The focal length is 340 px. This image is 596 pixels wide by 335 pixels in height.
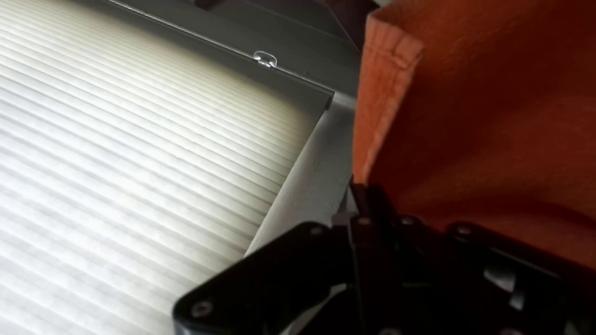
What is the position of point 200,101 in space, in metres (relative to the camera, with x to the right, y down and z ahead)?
(-0.170, -0.115, 0.585)

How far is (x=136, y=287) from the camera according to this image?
1.284 ft

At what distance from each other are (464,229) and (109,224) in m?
0.428

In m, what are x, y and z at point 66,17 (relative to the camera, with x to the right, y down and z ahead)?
(-0.440, -0.285, 0.644)

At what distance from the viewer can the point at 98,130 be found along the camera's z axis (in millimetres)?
506

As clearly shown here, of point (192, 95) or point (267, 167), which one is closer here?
point (267, 167)

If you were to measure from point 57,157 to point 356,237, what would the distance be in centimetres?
49.6

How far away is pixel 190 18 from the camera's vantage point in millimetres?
705

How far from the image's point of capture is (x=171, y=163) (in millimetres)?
502

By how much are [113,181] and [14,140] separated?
0.150 m

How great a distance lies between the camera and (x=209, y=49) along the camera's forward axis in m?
0.653

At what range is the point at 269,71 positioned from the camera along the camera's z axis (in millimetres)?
651

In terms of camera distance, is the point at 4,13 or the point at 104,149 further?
the point at 4,13

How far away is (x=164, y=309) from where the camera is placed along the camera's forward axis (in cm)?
38.6

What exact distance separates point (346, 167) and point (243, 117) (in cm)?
20.0

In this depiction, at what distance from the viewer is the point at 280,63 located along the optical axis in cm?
67.5

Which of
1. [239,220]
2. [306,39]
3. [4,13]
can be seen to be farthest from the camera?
[306,39]

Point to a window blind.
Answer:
(139, 162)
